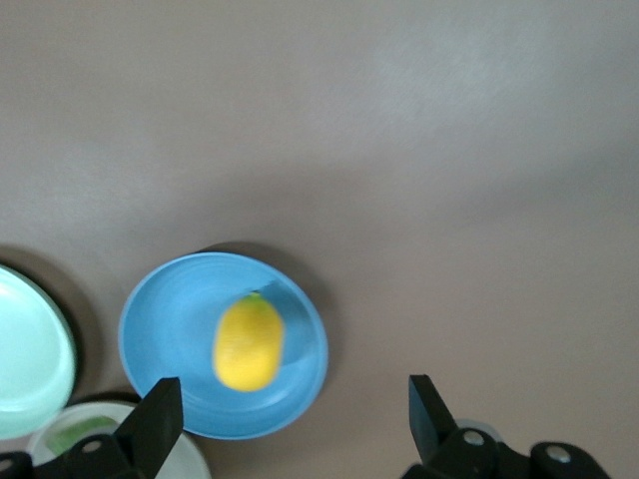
<question>camera frame: the location of the blue plate at pixel (174, 309) relative to the lemon at pixel (250, 338), as left/right, up/down, forward/back distances? Give it in m. Use signs: + is right and down and forward.</question>
<answer>[-0.087, -0.014, 0.059]</answer>
<question>Is the 0.1 m finger gap wide enough to fit the lemon? Answer yes or no.</question>
<answer>Yes</answer>
